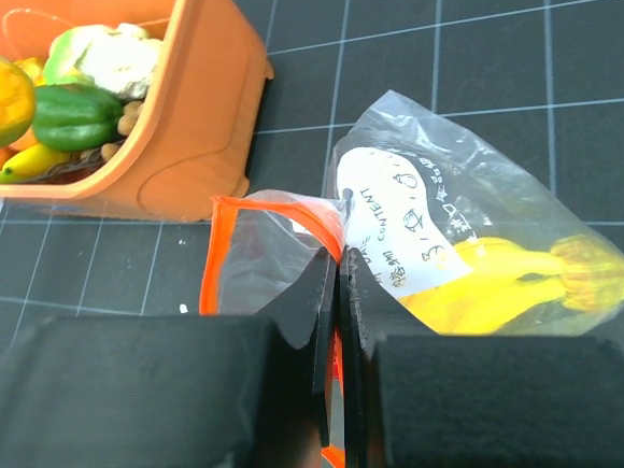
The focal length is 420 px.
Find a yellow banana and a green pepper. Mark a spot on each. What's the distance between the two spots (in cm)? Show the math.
Yellow banana: at (37, 160), depth ≈ 46.2 cm
Green pepper: at (78, 115), depth ≈ 44.3 cm
Offset across the image ≈ 7.4 cm
Depth offset = 46.2 - 44.3 = 1.9 cm
Straight-line distance = sqrt(offset across the image^2 + depth offset^2) = sqrt(7.4^2 + 1.9^2) = 7.6 cm
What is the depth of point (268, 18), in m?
0.536
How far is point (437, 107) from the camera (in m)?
0.411
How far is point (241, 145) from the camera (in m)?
0.439
